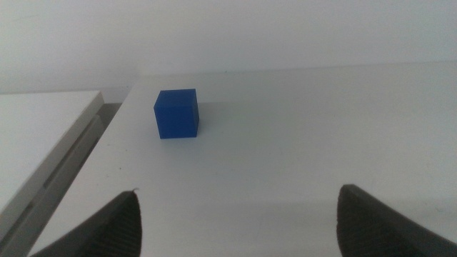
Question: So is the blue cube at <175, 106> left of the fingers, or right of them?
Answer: Left.

